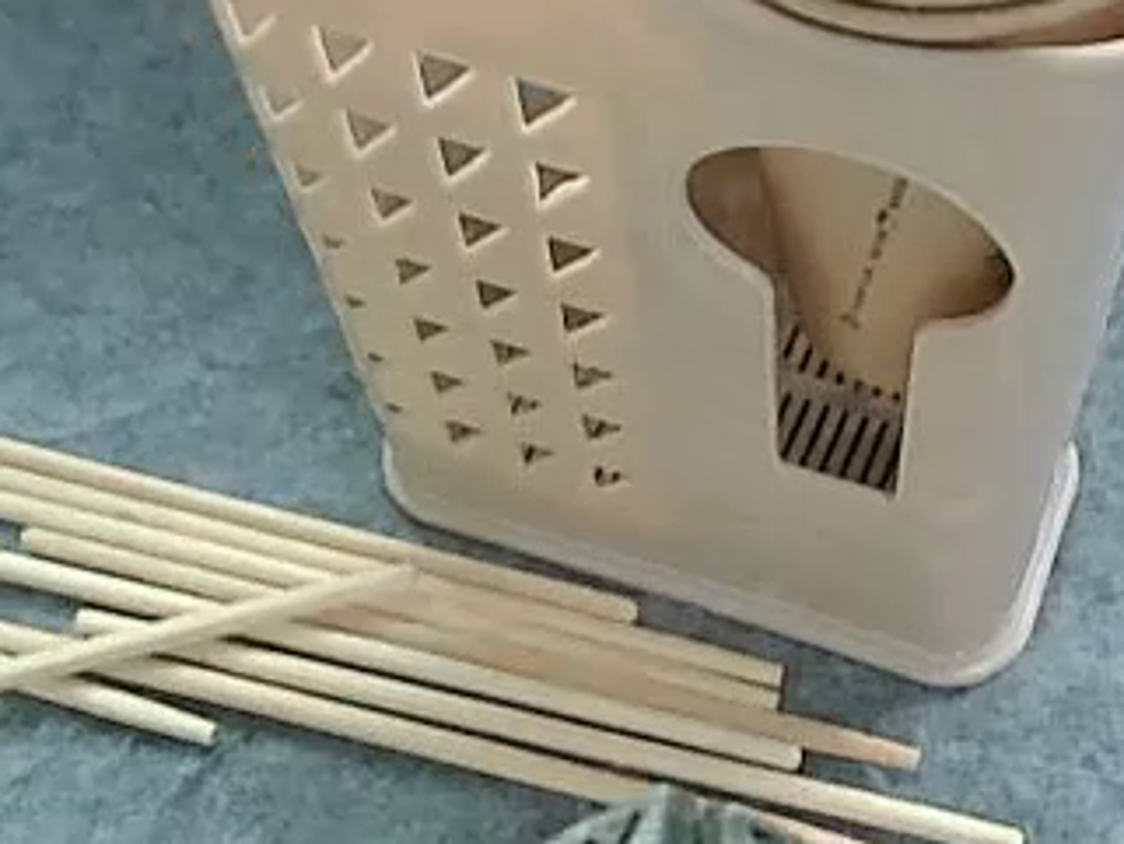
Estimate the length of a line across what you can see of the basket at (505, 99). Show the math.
True size: about 13.6 cm
Opposite edges: (211, 6), (1112, 293)
Size in pixels = sqrt((1112 - 211)^2 + (293 - 6)^2) = 946 px
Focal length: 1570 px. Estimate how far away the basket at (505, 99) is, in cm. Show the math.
Depth = focal length * true size / size in pixels = 1570 * 13.6 / 946 = 22.6 cm
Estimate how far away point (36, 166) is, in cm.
39.3
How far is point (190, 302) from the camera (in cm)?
37.0
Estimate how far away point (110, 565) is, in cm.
32.7
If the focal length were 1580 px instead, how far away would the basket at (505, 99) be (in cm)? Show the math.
Depth = focal length * true size / size in pixels = 1580 * 13.6 / 946 = 22.7 cm
